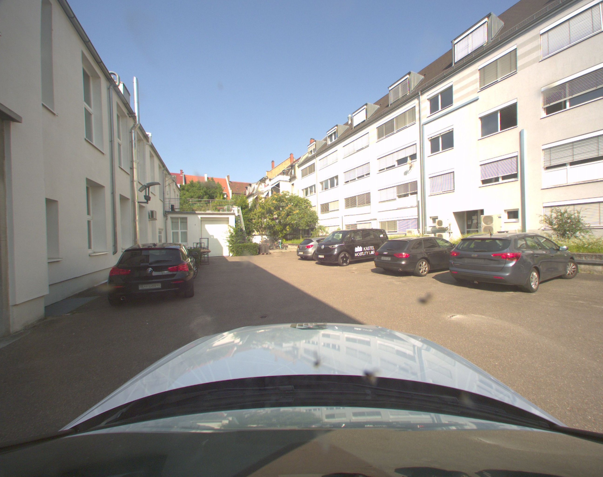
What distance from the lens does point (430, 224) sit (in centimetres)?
1779

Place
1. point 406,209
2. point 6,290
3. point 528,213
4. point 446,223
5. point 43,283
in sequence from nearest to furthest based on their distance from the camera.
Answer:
point 6,290 < point 43,283 < point 528,213 < point 446,223 < point 406,209

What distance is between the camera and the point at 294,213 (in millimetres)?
28705

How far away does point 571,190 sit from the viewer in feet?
37.2

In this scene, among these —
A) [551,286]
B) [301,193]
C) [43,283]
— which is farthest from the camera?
[301,193]

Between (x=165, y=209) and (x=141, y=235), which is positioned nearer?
(x=141, y=235)

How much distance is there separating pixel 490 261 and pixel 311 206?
1035 inches

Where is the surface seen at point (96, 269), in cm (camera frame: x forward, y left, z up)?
(750, 696, -106)

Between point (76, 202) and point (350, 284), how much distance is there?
8377 mm

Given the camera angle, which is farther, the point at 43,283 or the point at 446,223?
the point at 446,223

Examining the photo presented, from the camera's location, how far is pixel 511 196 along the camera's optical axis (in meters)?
13.4

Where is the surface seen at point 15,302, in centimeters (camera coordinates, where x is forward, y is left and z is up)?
(370, 476, -106)

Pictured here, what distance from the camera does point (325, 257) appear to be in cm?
1168

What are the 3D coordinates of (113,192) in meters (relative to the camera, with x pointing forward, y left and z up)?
(8.79, 7.50, 1.70)

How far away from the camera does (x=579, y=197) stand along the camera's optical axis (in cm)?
1114

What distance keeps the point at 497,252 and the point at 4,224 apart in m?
9.82

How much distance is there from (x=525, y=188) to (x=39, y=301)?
1974cm

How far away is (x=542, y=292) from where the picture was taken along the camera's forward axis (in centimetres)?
549

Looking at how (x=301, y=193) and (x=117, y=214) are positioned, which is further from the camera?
(x=301, y=193)

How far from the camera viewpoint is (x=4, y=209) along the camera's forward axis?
359 centimetres

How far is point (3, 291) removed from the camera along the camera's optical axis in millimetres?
3568

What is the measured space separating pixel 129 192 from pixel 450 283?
45.9 ft

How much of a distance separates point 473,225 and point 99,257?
2262cm
